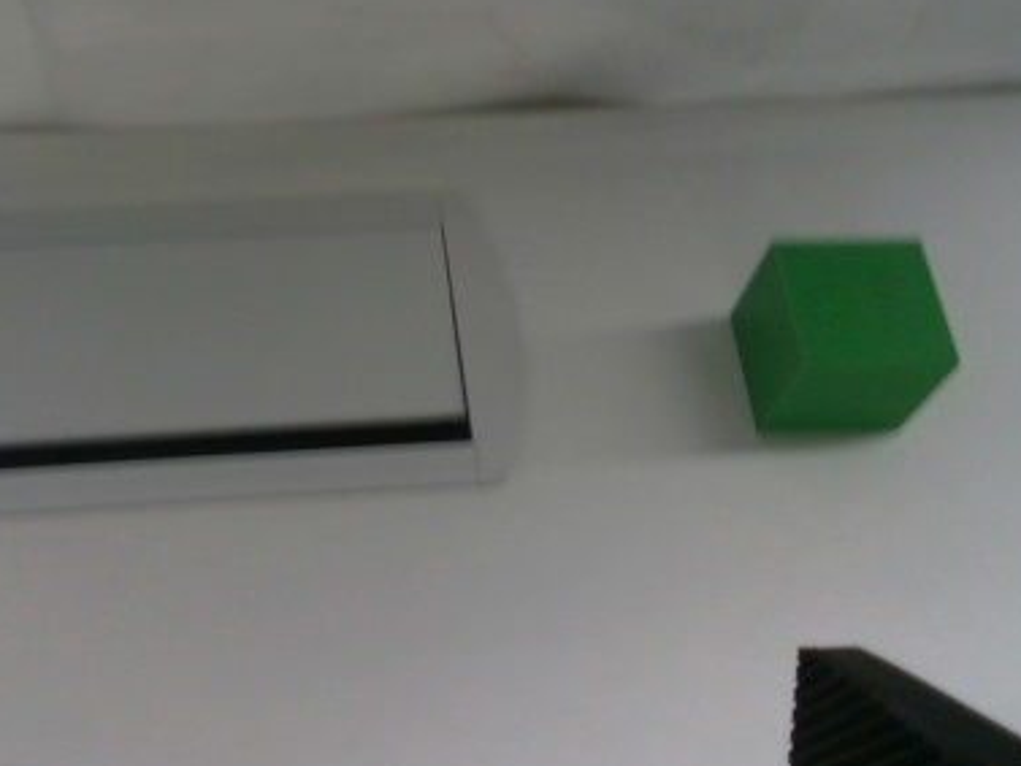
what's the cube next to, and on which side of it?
The green cube is to the right of the grey rimmed panel.
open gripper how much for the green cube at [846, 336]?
My estimate is 7.1 cm.
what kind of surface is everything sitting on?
Plain white or light grey surface
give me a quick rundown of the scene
A green cube sits on the right side of a pale, flat surface. To the left is a long grey rectangular panel set in a rim, with a dark gap along its lower edge. A dark ridged gripper finger pokes in at the bottom right.
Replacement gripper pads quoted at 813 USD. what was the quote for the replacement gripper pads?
813 USD
